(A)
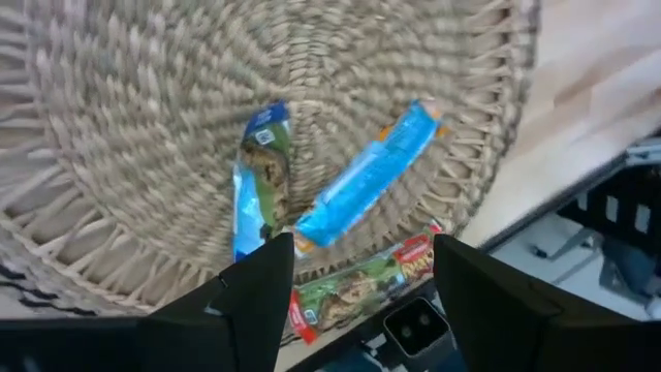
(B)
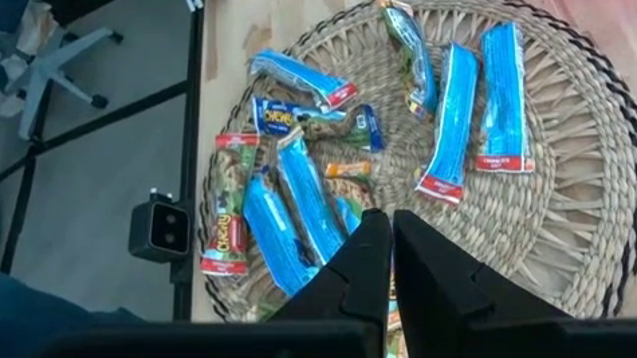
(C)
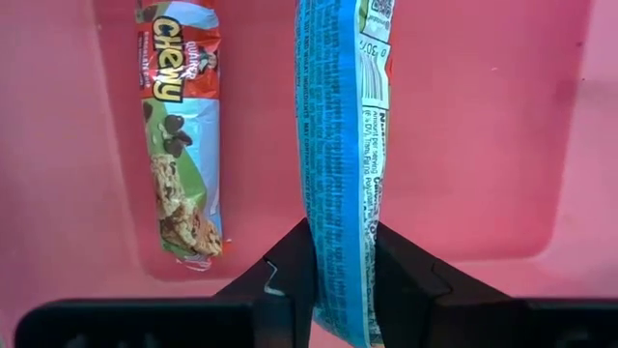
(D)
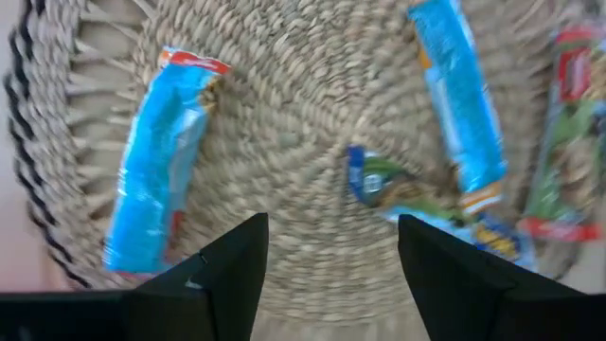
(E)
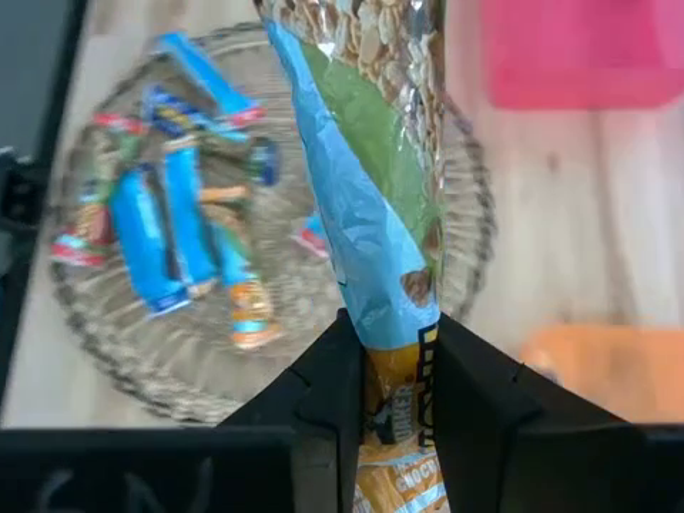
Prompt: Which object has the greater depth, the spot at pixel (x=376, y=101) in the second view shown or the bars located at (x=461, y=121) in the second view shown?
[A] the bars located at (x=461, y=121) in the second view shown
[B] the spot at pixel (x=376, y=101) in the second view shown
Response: B

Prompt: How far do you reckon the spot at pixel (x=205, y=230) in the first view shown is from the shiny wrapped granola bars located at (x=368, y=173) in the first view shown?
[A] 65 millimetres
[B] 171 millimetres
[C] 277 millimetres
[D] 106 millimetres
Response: D

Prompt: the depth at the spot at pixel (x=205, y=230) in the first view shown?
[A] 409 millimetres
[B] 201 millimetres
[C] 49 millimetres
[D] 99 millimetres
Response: B

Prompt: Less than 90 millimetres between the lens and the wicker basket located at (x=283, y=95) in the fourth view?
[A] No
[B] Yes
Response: A

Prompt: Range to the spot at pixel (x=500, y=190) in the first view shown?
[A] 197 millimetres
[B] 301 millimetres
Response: B

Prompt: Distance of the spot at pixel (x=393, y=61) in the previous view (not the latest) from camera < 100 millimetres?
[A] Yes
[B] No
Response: B

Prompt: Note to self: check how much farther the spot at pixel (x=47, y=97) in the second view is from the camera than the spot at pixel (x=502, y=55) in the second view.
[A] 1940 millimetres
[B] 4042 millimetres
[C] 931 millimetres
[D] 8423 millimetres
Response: A

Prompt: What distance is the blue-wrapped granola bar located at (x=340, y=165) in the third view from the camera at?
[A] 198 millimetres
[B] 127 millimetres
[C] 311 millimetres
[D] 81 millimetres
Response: D

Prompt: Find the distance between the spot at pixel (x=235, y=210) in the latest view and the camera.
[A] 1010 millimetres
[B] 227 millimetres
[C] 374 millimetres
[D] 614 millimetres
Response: C

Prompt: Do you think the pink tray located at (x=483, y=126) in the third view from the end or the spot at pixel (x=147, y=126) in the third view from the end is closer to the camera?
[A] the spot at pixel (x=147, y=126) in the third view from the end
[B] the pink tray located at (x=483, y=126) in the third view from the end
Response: A

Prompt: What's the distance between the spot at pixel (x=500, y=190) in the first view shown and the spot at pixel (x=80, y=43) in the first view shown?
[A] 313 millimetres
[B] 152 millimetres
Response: A

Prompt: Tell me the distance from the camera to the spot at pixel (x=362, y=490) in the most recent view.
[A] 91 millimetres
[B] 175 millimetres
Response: A

